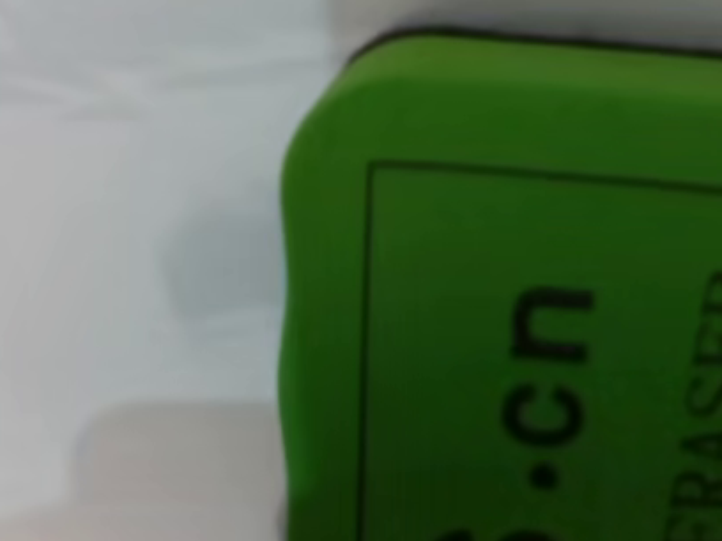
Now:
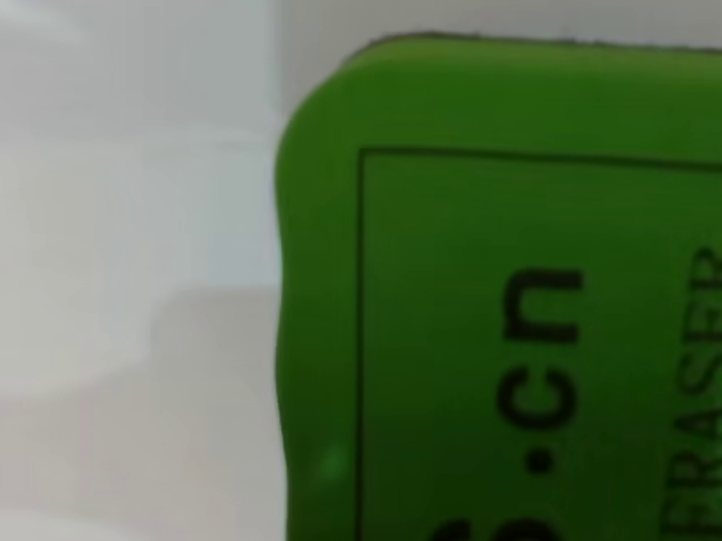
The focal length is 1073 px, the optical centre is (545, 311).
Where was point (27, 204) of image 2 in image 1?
out of view
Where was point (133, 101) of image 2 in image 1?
out of view
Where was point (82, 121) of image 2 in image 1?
out of view
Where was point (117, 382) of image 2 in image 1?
out of view
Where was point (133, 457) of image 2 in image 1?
out of view
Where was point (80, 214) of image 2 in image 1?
out of view
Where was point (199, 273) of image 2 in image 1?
out of view
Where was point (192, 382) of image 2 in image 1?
out of view
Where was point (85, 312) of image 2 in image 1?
out of view
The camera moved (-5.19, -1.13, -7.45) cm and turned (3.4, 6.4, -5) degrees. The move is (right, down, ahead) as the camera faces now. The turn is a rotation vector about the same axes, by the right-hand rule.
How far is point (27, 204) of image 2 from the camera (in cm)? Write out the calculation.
In image 1: out of view, so can't triangulate
Depth by eye ≈ 19.3 cm
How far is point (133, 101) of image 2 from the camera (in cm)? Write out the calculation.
In image 1: out of view, so can't triangulate
Depth by eye ≈ 18.5 cm
